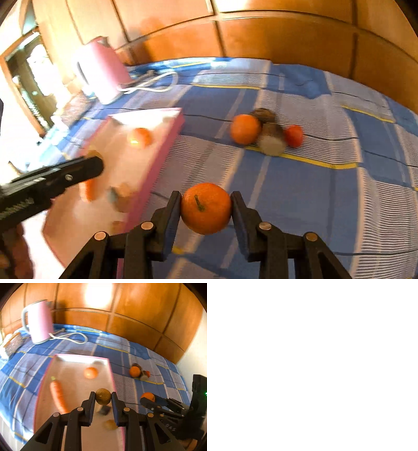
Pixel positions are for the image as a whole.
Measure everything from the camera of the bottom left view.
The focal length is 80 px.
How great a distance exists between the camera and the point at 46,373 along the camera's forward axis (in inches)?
6.99

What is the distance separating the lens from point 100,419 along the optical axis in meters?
0.163

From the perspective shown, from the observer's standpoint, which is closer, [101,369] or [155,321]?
[101,369]

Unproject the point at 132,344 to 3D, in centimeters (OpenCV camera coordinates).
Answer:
(18.1, -17.6, 44.2)

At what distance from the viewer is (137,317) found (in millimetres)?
357

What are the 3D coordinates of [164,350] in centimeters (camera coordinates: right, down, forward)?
(50.2, -18.3, 48.1)

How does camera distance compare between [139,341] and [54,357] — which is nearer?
[54,357]

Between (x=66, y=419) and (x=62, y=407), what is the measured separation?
0.097 metres

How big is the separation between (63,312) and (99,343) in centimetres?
33.3

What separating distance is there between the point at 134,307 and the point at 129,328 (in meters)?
0.142

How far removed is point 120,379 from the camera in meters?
0.262

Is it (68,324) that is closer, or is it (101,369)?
(101,369)

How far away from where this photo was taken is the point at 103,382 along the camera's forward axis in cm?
23.6

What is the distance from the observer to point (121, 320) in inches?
15.39

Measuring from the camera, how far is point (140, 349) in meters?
0.425

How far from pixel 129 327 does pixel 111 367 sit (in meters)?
0.324

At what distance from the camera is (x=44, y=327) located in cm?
26.6
